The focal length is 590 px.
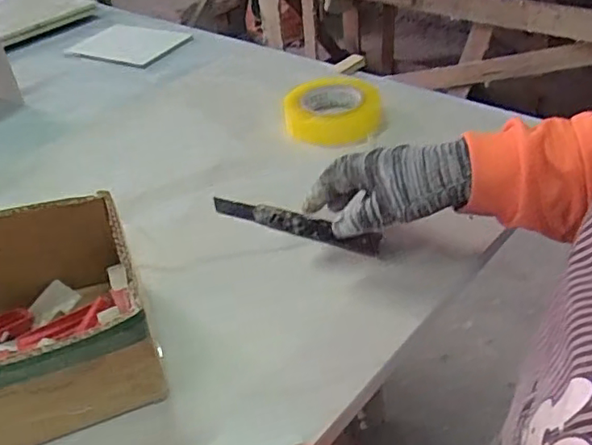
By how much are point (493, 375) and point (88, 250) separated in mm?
1224

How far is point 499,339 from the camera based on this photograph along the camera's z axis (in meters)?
1.525

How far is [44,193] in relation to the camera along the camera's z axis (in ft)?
2.406

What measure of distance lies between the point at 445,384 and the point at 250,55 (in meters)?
0.933

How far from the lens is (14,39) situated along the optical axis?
3.869 feet

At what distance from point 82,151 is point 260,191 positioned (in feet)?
0.944

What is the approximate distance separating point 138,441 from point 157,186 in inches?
13.30

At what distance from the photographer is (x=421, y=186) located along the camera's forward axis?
1.579ft

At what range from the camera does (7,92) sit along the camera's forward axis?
1.004 meters

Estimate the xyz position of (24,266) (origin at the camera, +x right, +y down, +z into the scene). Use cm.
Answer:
(-23.0, 3.8, 50.4)

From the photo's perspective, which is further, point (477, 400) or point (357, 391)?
point (477, 400)

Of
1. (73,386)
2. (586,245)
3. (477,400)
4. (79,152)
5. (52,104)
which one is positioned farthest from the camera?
(477,400)

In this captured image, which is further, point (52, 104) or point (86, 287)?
point (52, 104)

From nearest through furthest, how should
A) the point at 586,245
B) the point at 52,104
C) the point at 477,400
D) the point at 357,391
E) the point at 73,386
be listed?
the point at 586,245 < the point at 73,386 < the point at 357,391 < the point at 52,104 < the point at 477,400

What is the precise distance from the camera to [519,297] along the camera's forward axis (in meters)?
1.589

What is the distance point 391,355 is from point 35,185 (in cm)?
50.4

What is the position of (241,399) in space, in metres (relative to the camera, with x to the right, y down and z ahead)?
(-0.042, 0.136, 0.457)

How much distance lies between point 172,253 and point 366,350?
232 mm

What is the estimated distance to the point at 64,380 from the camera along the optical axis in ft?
1.327

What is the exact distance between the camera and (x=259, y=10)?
100.99 inches

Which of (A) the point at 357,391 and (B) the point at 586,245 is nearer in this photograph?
(B) the point at 586,245

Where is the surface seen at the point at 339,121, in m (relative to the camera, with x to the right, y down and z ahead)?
(0.053, -0.124, 0.727)

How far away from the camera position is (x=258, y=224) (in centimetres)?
62.5
